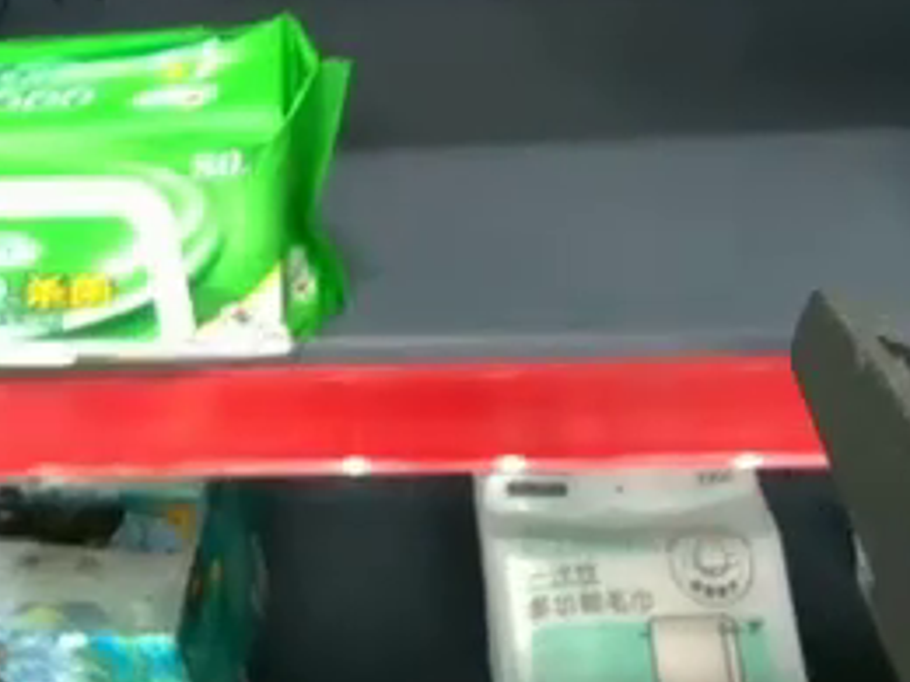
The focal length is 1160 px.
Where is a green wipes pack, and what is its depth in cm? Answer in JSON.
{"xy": [43, 183], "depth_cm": 34.5}
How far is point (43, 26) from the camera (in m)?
0.633
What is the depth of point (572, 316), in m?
0.402
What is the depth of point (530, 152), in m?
0.494
